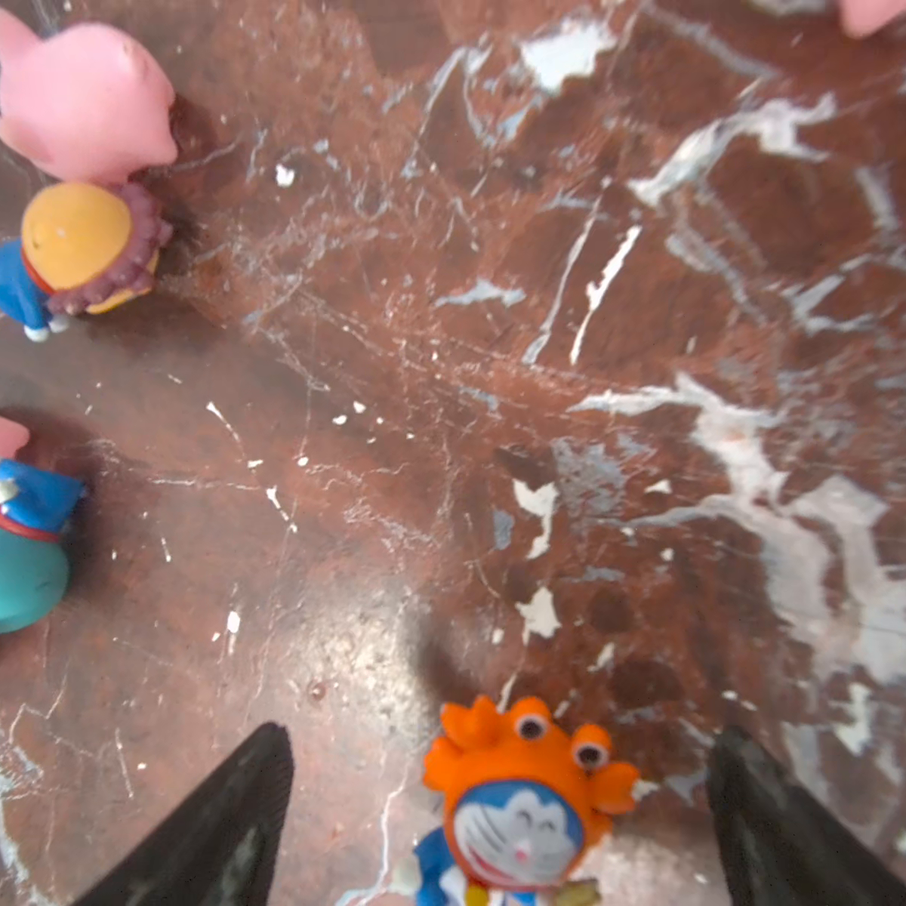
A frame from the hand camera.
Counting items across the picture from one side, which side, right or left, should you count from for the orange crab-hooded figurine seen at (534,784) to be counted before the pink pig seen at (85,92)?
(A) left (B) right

B

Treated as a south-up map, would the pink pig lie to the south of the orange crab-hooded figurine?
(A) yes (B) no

A

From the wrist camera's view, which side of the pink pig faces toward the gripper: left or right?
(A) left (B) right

B

